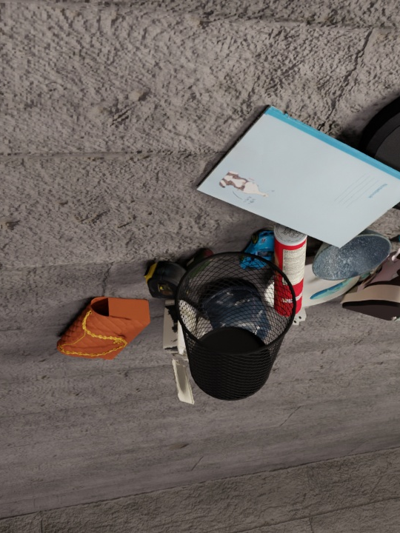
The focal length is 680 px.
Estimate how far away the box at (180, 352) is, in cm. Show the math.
Opposite edges: (165, 300), (186, 403)
Physical size across the view ~ 19.1 cm
Apparent size = sqrt((186 - 165)**2 + (403 - 300)**2) = 105 px
Depth = focal length * physical size / apparent size = 680 * 19.1 / 105 = 123.7 cm
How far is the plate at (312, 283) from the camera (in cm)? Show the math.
Opposite edges: (264, 294), (360, 277)
Physical size across the view ~ 17.9 cm
Apparent size = sqrt((360 - 264)**2 + (294 - 277)**2) = 97 px
Depth = focal length * physical size / apparent size = 680 * 17.9 / 97 = 125.5 cm
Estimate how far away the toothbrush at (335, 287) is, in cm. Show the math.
Opposite edges: (311, 299), (373, 273)
Physical size across the view ~ 12.2 cm
Apparent size = sqrt((373 - 311)**2 + (299 - 273)**2) = 67 px
Depth = focal length * physical size / apparent size = 680 * 12.2 / 67 = 123.8 cm
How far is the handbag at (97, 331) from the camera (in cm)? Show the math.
Opposite edges: (57, 349), (148, 301)
Physical size across the view ~ 18.5 cm
Apparent size = sqrt((148 - 57)**2 + (349 - 301)**2) = 103 px
Depth = focal length * physical size / apparent size = 680 * 18.5 / 103 = 122.1 cm
